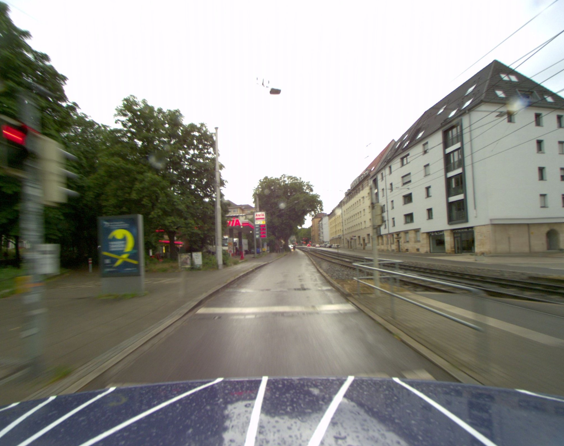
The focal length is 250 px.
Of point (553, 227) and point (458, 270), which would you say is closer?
point (458, 270)

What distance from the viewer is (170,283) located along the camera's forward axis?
1098cm

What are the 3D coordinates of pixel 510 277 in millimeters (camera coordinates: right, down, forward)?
(11021, 2692, 12940)

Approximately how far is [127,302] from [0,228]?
15050 millimetres

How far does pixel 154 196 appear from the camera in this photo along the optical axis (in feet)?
65.2

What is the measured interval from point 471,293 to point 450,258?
24174mm

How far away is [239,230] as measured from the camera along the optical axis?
4513 cm

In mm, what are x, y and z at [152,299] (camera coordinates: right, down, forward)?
(-4125, 2412, 7566)

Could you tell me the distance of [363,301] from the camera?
24.0 ft

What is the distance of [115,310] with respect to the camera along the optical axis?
619 centimetres

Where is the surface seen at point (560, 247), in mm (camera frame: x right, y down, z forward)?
(31943, 2968, 31513)

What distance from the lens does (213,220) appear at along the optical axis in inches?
841

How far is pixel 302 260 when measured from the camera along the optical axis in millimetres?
30722

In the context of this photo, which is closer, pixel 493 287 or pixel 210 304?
pixel 210 304

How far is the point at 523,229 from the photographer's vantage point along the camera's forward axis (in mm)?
30327

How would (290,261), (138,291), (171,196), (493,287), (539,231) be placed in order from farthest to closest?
(539,231)
(290,261)
(171,196)
(493,287)
(138,291)

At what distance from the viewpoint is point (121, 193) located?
16.9 m

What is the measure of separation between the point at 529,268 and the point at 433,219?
1894 centimetres

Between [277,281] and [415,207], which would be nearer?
[277,281]

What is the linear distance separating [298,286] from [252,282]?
254 cm

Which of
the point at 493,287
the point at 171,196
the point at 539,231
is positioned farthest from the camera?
the point at 539,231

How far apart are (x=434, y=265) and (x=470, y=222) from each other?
48.3 ft

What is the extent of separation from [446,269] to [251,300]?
15315 mm
